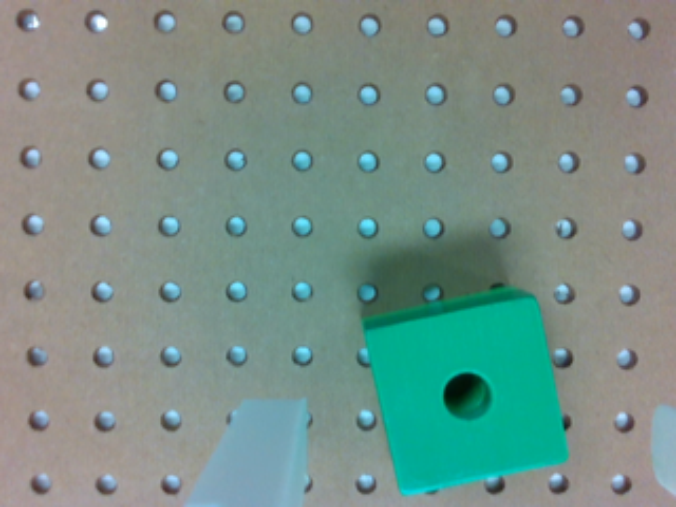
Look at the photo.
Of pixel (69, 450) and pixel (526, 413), pixel (526, 413) is higher.
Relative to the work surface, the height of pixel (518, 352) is 3.2 cm.
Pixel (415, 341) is 3.1 cm above the work surface.
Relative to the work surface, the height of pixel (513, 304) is 3.2 cm.
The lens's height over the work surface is 24.8 cm.
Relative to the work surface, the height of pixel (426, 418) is 3.1 cm.
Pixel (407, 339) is 3.1 cm above the work surface.
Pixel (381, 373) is 3.1 cm above the work surface.
